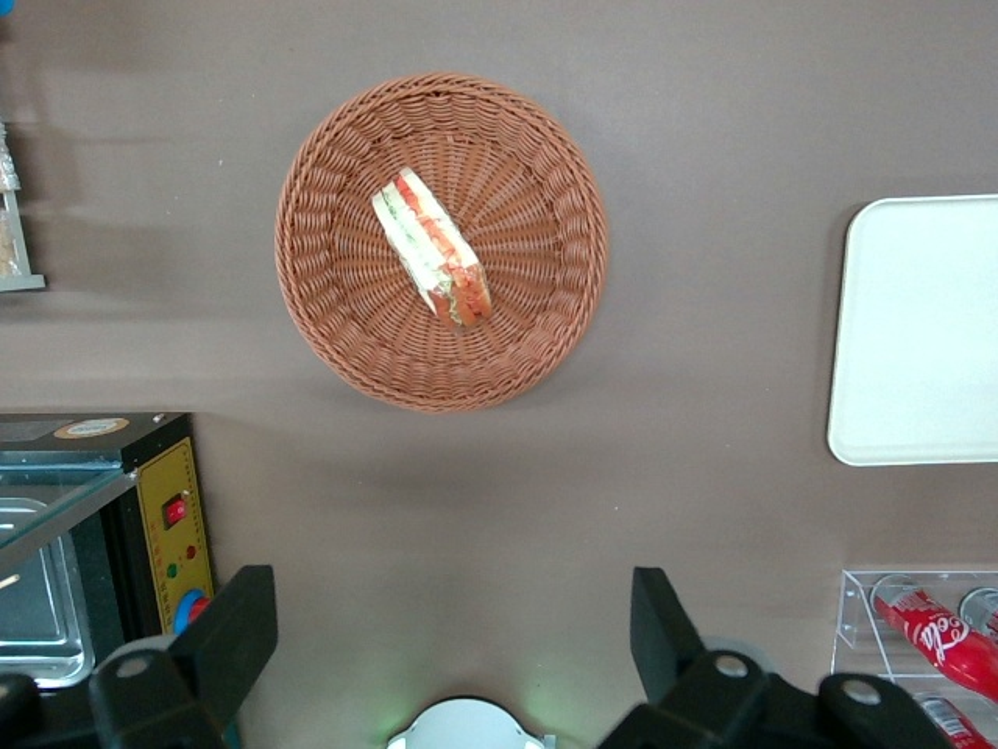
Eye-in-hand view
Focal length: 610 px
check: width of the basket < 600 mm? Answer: yes
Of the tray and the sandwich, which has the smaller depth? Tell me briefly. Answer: I'd say the sandwich.
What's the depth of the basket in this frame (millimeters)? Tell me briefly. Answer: It's roughly 563 mm from the lens.
